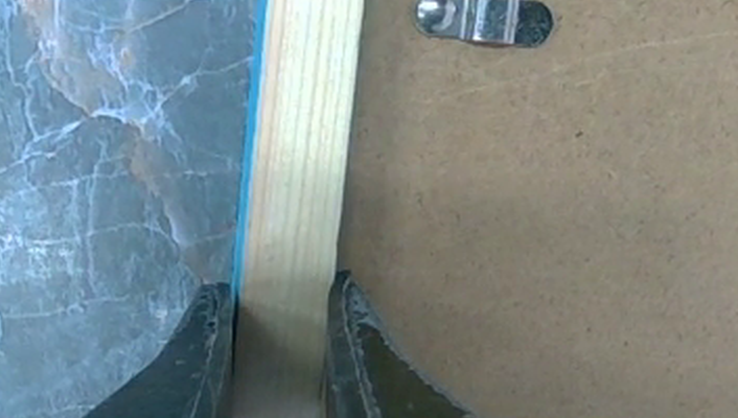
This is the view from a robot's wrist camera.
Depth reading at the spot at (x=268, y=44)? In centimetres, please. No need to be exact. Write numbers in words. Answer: fourteen centimetres
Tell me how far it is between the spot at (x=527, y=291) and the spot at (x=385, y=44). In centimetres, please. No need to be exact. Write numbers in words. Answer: five centimetres
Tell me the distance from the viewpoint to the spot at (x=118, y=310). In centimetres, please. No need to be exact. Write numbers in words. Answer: sixteen centimetres
